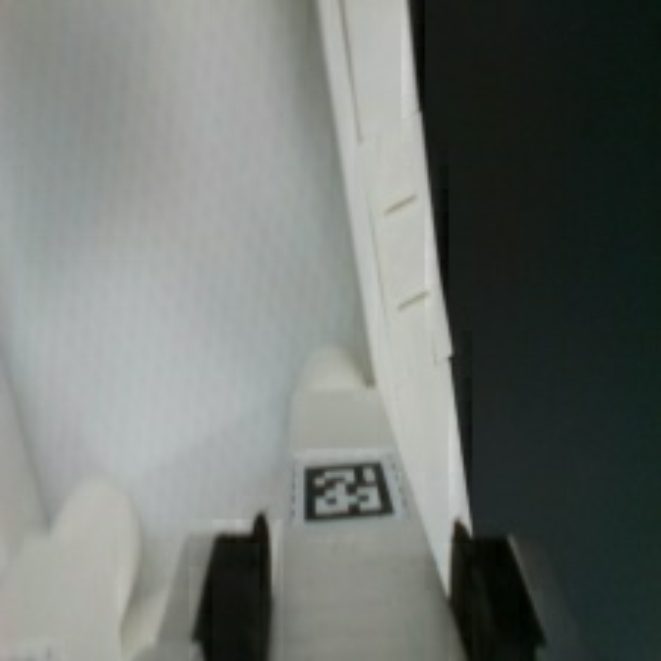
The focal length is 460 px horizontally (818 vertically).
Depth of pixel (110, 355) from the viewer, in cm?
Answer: ~18.8 cm
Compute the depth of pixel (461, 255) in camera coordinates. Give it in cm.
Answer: ~19.4 cm
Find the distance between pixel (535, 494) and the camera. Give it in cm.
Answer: ~21.2 cm
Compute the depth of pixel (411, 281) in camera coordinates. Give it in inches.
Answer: ~6.5 in
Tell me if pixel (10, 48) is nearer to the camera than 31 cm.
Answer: Yes
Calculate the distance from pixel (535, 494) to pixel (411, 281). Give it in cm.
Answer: ~9.5 cm
